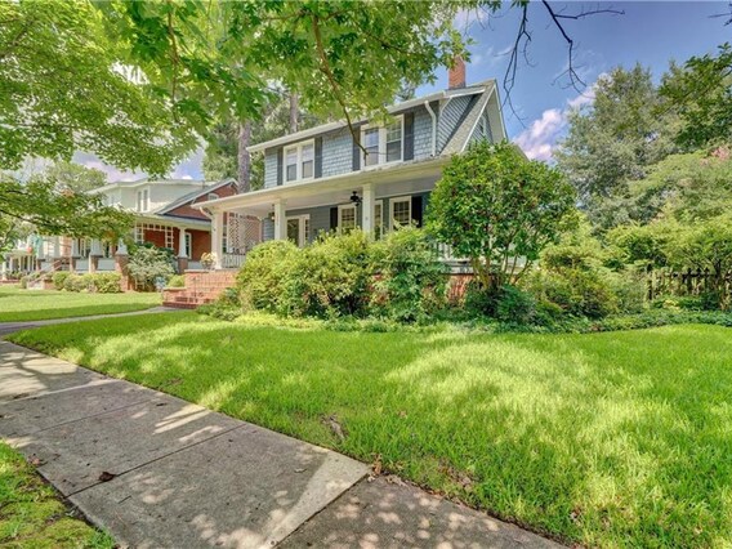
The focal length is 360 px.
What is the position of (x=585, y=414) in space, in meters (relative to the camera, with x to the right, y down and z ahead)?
(1.67, 1.07, 2.75)

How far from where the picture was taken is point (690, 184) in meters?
18.1

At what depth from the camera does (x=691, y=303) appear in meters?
9.08

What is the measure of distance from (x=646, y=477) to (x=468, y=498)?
39.4 inches

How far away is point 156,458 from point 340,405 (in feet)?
4.50

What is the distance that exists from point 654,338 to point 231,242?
16.8 metres

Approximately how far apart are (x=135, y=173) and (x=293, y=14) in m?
6.29

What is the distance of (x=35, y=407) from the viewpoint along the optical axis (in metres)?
3.31

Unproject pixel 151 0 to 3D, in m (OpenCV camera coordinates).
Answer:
(-1.43, -1.83, 2.44)

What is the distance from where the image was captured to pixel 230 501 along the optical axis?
194 cm

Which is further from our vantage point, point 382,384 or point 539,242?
point 539,242

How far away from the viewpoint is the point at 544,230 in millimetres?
6711

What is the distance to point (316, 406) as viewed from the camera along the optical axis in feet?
10.2

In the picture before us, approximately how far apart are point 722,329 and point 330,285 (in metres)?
7.50

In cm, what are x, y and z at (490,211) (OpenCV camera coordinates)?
(231, -116, 670)

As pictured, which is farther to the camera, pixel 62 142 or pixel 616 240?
pixel 616 240

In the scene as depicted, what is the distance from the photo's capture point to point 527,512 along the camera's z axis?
1.83 metres

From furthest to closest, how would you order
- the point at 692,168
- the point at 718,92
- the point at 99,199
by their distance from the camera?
the point at 692,168 → the point at 718,92 → the point at 99,199

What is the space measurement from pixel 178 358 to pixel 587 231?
1114 cm

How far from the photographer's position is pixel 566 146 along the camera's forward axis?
24.6 m

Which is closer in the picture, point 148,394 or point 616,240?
point 148,394

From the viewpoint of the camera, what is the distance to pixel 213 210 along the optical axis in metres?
15.5

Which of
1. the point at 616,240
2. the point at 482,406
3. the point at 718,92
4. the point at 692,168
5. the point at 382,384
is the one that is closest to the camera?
the point at 482,406
